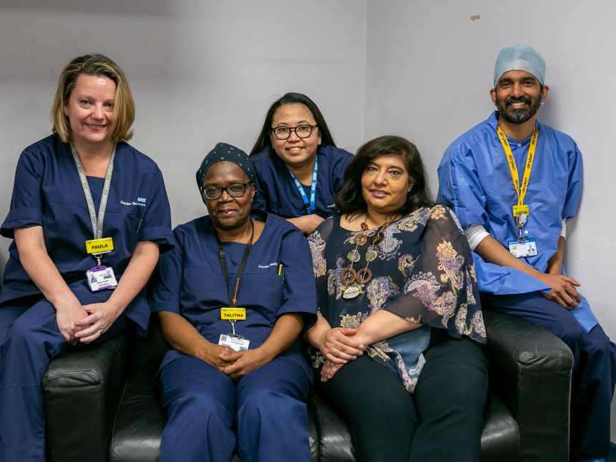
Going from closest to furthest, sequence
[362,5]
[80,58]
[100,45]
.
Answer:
[80,58]
[100,45]
[362,5]

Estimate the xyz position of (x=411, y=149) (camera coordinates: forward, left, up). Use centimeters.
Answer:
(251, -41, 33)

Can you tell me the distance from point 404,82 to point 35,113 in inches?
77.1

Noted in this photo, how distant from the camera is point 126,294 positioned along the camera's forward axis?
230 cm

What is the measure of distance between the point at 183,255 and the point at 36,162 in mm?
638

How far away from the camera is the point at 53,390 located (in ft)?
6.51

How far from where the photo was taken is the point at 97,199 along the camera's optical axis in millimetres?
2367

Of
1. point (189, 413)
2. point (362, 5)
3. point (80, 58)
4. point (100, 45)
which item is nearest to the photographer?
point (189, 413)

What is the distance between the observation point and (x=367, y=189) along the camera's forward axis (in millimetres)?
2480

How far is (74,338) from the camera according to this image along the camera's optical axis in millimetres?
2167

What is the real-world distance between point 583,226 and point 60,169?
84.4 inches

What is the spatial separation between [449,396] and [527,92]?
4.39 ft

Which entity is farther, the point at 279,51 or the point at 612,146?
the point at 279,51

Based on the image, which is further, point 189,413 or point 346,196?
point 346,196

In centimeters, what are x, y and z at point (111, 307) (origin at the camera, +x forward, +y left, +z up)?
(225, 70, -27)

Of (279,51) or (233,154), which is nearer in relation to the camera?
(233,154)

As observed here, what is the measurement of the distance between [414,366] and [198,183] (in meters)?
1.10

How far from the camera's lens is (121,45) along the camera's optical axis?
10.3 feet

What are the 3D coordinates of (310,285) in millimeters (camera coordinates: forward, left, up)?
(2402, -8, -208)

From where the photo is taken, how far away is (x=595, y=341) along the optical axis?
243 centimetres

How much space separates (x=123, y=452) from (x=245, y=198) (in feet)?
3.27

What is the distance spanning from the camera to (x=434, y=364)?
2214 millimetres

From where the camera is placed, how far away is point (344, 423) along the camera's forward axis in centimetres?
213
